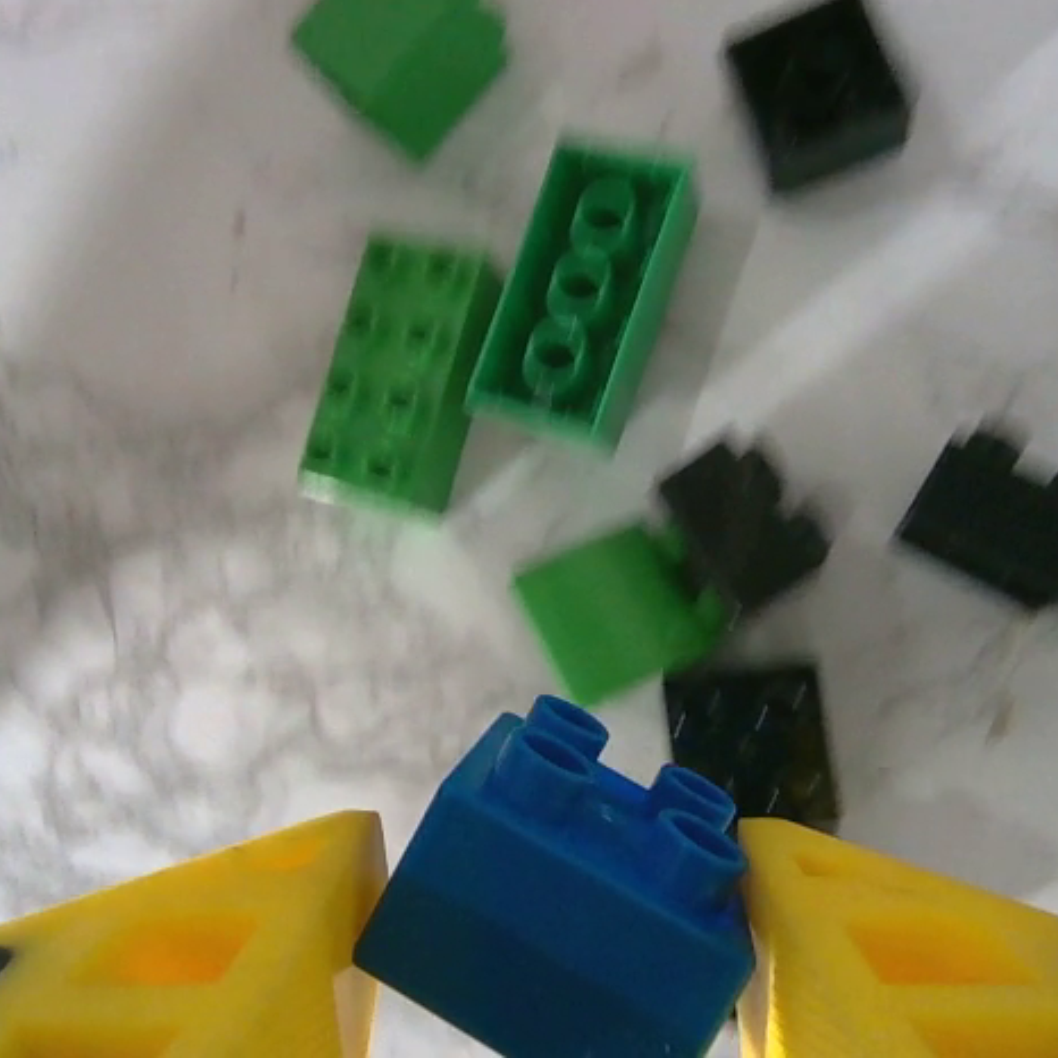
Question: Suppose you skip the blue lego at (559, 911) except when it is nearer the camera than the green cube at (589, 287). Do you skip the blue lego at (559, 911)?
Answer: No

Question: Which way would a fan aimed from the green cube at (589, 287) at the green lego at (387, 434) push the air, right or left as seen by the camera?
Answer: Left

Question: Placing cropped thumbnails of the green lego at (387, 434) and the green cube at (589, 287) side by side in their original left-to-right order, which would be at the left end, the green lego at (387, 434) or the green cube at (589, 287)?
Answer: The green lego

Question: If the camera moved only as far as the green lego at (387, 434) is away, would it still fall short of the blue lego at (559, 911)?
Answer: No

